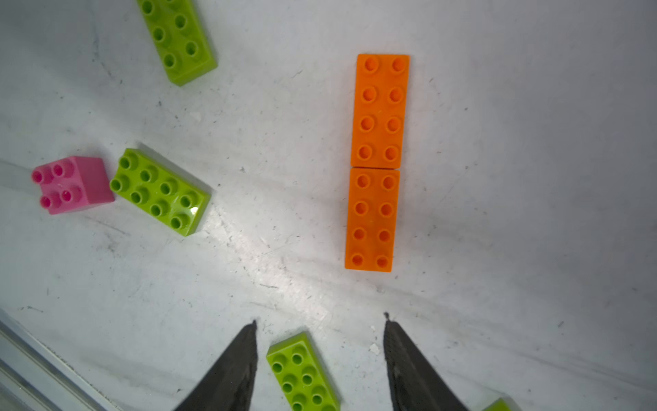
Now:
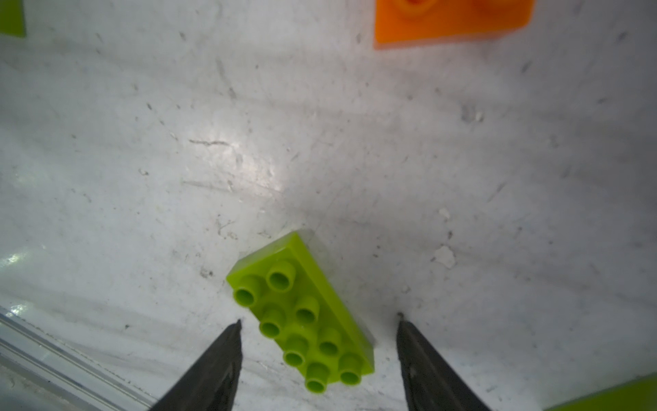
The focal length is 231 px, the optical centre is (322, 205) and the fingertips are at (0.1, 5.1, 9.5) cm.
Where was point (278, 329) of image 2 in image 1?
[291, 387]
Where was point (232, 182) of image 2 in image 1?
[276, 305]
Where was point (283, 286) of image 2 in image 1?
[298, 362]
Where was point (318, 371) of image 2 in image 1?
out of view
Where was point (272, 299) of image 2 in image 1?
[291, 370]
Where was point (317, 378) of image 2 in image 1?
out of view
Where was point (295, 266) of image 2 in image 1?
[304, 351]
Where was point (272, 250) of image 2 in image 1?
[292, 342]
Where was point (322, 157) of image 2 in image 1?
[321, 299]
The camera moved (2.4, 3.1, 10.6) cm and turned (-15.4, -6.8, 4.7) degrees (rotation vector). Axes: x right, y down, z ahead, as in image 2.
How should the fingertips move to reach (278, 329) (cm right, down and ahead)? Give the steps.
In image 1: (291, 387)
Lens distortion: small
Without the rotation = (291, 387) rotated by (15.4, 6.8, -4.7) degrees = (332, 302)
Disparity in x = 332 - 278 = 54 px
Pixels from centre = 332 - 322 = 10 px
Depth = (focal length × move right - pixels from centre × move ahead) / disparity = (231 × 2.4 - 10 × 10.6) / 54 = (554.4 - 106) / 54 = 448.4 / 54 = 8.3 cm
Right of the camera ≈ -1.6 cm
Down from the camera ≈ 4.1 cm
From the fingertips = (right, down, depth) - fingertips = (-1.6, 4.1, 8.3) - (0.1, 5.1, 9.5) = (-1.7, -1.0, -1.2) cm
If I closed now, would that point be between the fingertips? maybe
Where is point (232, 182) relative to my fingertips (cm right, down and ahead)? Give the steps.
In image 1: (276, 305)
Lens distortion: small
Without the rotation = (276, 305) rotated by (15.4, 6.8, -4.7) degrees = (312, 239)
Disparity in x = 312 - 232 = 80 px
Pixels from centre = 312 - 322 = -10 px
Depth = (focal length × move right - pixels from centre × move ahead) / disparity = (231 × 2.4 - (-10) × 10.6) / 80 = (554.4 - (-106)) / 80 = 660.4 / 80 = 8.3 cm
Right of the camera = (x - centre x) × depth / focal length = (232 - 322) × 8.3 / 231 = -3.2 cm
Down from the camera = (y - centre y) × depth / focal length = (182 - 205) × 8.3 / 231 = -0.8 cm
From the fingertips = (right, down, depth) - fingertips = (-3.2, -0.8, 8.3) - (0.1, 5.1, 9.5) = (-3.3, -5.9, -1.2) cm
If I closed now, would that point be between the fingertips? no
